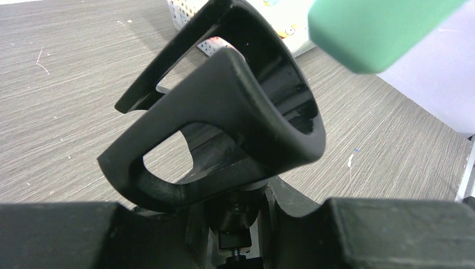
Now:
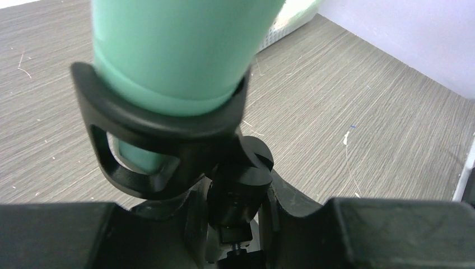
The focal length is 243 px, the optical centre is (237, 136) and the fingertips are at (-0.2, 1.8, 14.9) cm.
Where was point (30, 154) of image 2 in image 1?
[45, 152]
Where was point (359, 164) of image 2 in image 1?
[362, 187]
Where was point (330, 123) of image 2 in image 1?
[335, 144]
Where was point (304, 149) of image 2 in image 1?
[311, 168]
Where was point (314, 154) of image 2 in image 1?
[321, 174]
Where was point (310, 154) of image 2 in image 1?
[317, 173]
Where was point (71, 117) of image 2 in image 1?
[88, 118]
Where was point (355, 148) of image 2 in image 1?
[358, 171]
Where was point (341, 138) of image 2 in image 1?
[346, 160]
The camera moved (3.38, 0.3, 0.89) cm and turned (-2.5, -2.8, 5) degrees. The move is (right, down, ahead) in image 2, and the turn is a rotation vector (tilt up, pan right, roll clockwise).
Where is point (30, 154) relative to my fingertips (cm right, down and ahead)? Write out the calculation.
Same point in image 1: (45, 152)
Lens distortion: small
Corrected for the turn = (45, 152) rotated by (2.5, 2.8, -5) degrees = (66, 157)
Parallax in x = 66 − 30 = 36 px
Pixels from centre = 66 − 237 = -171 px
Depth = (focal length × move right − pixels from centre × move ahead) / parallax = (243 × 3.38 − (-171) × 0.89) / 36 = (821.34 − (-152.19)) / 36 = 973.53 / 36 = 27.0 cm
Right of the camera ≈ -23.4 cm
Down from the camera ≈ 2.1 cm
From the fingertips = (right, down, depth) − fingertips = (-23.4, 2.1, 27.0) − (-0.2, 1.8, 14.9) = (-23.2, 0.3, 12.1) cm
Between the fingers? no
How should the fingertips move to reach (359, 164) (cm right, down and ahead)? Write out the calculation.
Same point in image 1: (362, 187)
Lens distortion: small
Corrected for the turn = (362, 187) rotated by (2.5, 2.8, -5) degrees = (380, 165)
Parallax in x = 380 − 359 = 21 px
Pixels from centre = 380 − 237 = 143 px
Depth = (focal length × move right − pixels from centre × move ahead) / parallax = (243 × 3.38 − 143 × 0.89) / 21 = (821.34 − 127.27) / 21 = 694.07 / 21 = 33.1 cm
Right of the camera ≈ 16.8 cm
Down from the camera ≈ 3.9 cm
From the fingertips = (right, down, depth) − fingertips = (16.8, 3.9, 33.1) − (-0.2, 1.8, 14.9) = (17.0, 2.1, 18.2) cm
Between the fingers? no
